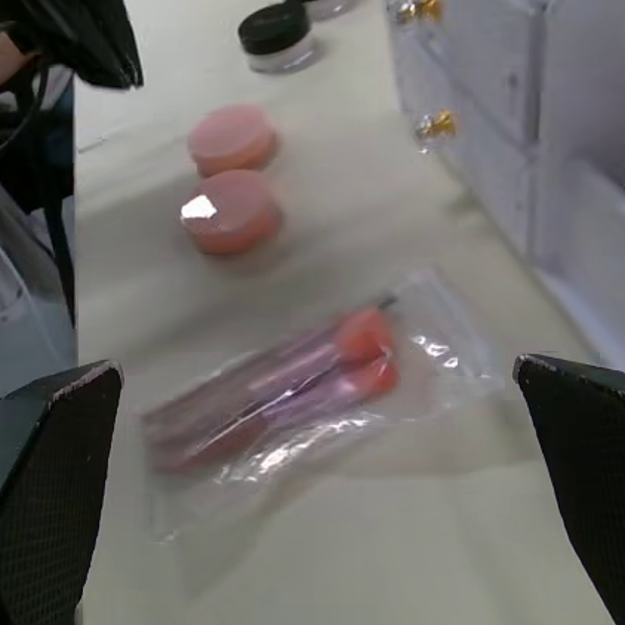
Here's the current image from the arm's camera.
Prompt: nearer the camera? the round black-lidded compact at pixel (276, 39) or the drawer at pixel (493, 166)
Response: the drawer

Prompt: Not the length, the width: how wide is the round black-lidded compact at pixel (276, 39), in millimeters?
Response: approximately 49 millimetres

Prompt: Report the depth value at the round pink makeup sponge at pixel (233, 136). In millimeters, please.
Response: approximately 370 millimetres

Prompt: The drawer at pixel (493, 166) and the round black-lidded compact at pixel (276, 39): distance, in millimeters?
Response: approximately 238 millimetres

